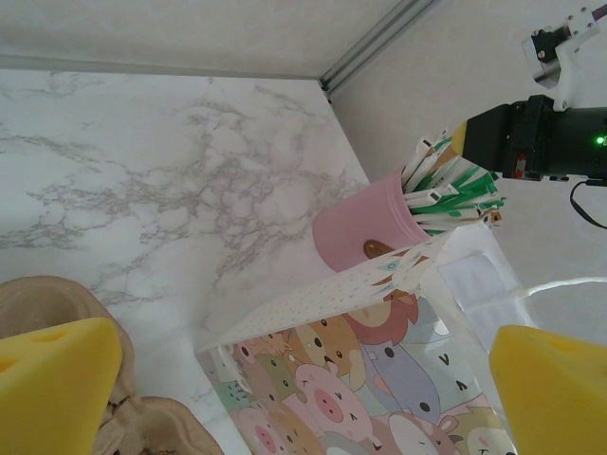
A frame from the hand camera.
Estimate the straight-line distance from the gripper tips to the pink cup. roughly 37.8 cm
